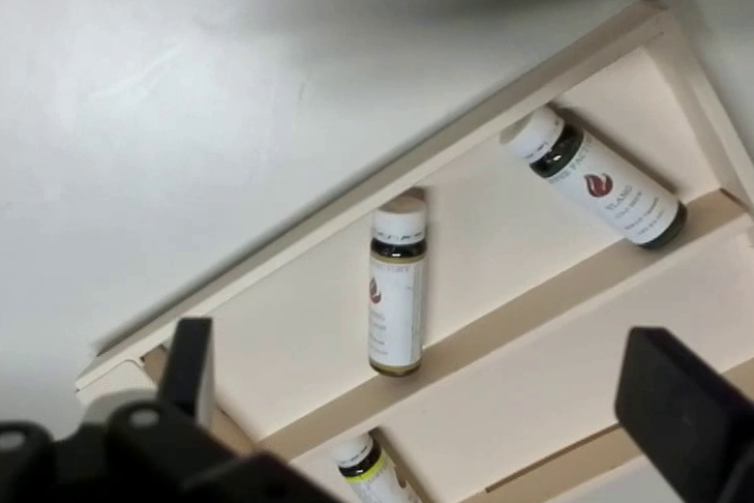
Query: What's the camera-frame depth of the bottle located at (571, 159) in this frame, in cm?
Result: It's roughly 28.9 cm from the lens.
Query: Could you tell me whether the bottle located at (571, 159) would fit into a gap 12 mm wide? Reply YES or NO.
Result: NO
